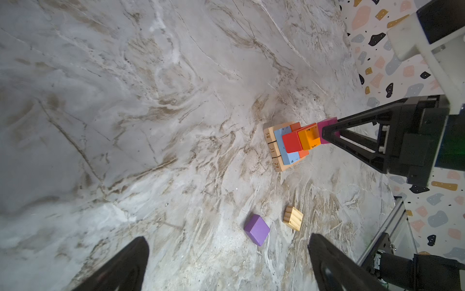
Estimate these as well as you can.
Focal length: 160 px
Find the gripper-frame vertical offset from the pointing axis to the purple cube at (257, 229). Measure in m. down 0.119 m
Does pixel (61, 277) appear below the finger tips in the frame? yes
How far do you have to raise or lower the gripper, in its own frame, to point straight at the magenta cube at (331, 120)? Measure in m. up 0.021 m
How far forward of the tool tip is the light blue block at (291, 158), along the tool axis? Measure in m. 0.188 m
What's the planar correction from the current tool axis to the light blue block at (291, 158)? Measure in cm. right 10.8 cm, down 5.0 cm
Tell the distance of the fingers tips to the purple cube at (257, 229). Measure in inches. 6.6 in
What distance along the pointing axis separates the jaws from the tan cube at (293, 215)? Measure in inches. 5.9 in
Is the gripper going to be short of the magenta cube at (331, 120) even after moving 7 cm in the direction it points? yes
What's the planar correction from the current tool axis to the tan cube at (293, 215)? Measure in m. right 0.111 m, down 0.135 m
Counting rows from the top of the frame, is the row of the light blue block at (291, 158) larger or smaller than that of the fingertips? smaller
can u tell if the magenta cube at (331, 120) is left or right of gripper right
